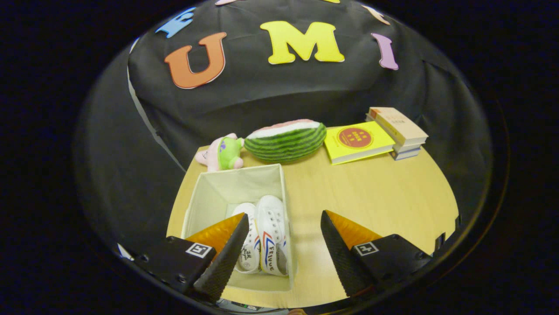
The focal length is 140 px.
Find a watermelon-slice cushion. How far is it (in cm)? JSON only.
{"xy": [286, 140], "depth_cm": 41.4}
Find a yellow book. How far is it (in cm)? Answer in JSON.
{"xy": [358, 141], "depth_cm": 48.1}
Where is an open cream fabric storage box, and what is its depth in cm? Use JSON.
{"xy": [209, 192], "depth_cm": 31.0}
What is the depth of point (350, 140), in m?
0.495
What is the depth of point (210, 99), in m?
0.533
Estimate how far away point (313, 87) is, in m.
0.559
